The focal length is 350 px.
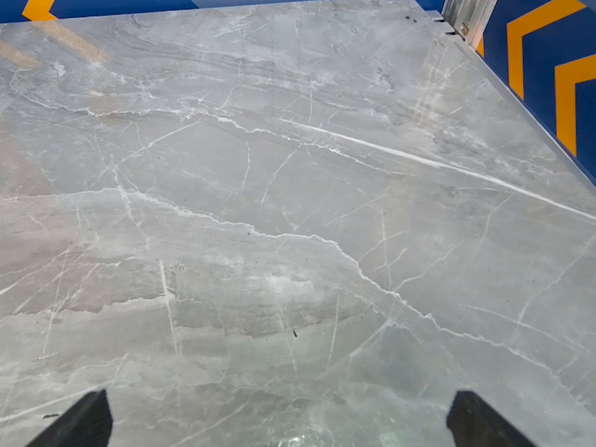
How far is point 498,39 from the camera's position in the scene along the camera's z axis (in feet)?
1.320

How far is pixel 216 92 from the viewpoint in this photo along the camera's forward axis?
293 millimetres

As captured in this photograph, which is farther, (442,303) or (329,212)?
(329,212)

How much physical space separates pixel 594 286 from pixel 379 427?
0.146 m

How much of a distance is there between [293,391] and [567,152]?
1.097 feet

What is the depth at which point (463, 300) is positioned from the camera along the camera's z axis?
0.195 meters

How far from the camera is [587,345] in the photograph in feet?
0.607

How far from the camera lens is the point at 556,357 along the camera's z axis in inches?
7.12

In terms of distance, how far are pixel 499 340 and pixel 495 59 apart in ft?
1.139

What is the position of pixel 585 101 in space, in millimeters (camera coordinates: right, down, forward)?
(249, -99, 315)

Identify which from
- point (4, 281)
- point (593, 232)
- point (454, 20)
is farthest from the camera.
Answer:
point (454, 20)

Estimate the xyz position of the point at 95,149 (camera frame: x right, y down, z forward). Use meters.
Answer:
(-0.148, -0.051, 0.247)

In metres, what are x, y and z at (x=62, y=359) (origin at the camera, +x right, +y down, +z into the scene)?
(-0.114, 0.061, 0.165)

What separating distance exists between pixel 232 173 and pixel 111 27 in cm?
24.4

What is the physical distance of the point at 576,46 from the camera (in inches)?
12.44

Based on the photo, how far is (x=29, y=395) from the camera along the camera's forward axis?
15.6cm

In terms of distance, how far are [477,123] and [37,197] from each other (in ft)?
1.060

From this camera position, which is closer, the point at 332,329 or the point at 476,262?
the point at 332,329

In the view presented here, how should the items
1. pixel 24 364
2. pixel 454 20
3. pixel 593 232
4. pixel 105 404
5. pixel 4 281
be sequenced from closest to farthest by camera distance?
pixel 105 404, pixel 24 364, pixel 4 281, pixel 593 232, pixel 454 20

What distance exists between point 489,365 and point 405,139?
0.509ft

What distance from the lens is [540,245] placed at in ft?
0.716

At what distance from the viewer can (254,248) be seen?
207 millimetres

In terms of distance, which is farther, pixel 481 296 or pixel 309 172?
pixel 309 172
